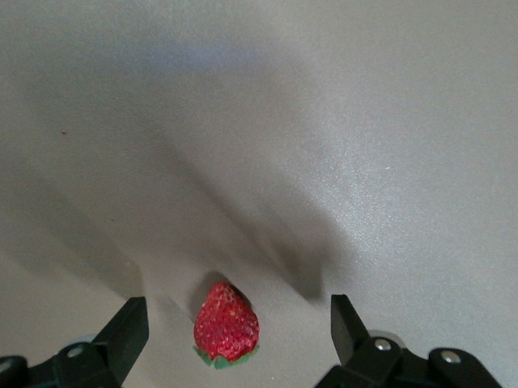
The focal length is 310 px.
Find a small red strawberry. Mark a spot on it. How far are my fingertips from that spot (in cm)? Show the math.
Where the fingertips would meet: pixel (240, 309), depth ≈ 16.4 cm
Small red strawberry: pixel (227, 323), depth ≈ 14.1 cm
Ahead = object depth - fingertip depth = 14.1 - 16.4 = -2.3 cm
Right of the fingertips ≈ -0.4 cm
Down from the fingertips ≈ -0.1 cm
Straight-line distance = √(ahead² + right² + down²) = √((-2.3)² + (-0.4)² + (-0.1)²) = 2.3 cm
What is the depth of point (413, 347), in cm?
16.7
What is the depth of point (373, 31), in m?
0.132
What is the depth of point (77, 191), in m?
0.146
